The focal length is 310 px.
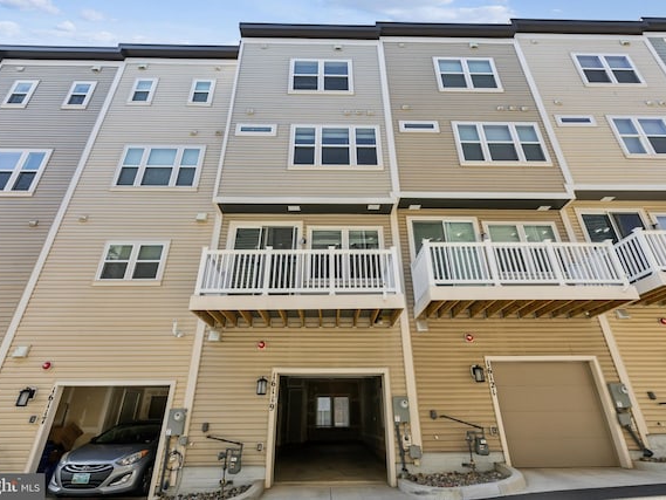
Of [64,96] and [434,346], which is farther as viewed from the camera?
[64,96]

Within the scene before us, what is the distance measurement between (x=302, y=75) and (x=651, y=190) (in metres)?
10.1

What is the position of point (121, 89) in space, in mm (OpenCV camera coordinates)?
(-6829, -5183, 10122)

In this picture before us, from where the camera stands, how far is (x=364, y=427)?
36.6 ft

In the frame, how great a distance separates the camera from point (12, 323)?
22.2 feet

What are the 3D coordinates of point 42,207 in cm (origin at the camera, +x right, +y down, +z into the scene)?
(-752, -109, 817)

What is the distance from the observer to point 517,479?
4.85 meters

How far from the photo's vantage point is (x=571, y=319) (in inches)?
272

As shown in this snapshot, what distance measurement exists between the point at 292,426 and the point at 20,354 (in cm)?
872

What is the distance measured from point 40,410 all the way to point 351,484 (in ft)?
20.2

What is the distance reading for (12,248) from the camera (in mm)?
7651

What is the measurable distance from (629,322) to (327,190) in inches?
299

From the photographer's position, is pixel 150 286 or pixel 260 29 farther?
pixel 260 29

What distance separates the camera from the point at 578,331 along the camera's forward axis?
6.78m

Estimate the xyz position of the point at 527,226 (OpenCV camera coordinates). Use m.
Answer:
(5.01, -0.60, 7.86)

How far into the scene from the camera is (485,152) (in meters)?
8.33

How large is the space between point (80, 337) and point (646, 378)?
1198 centimetres

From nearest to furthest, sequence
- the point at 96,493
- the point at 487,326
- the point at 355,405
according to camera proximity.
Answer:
the point at 96,493 < the point at 487,326 < the point at 355,405

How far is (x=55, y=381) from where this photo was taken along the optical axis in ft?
20.7

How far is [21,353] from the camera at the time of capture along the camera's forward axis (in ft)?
21.2

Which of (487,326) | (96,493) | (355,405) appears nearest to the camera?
(96,493)

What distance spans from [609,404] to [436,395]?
3542 mm

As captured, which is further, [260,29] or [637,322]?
[260,29]
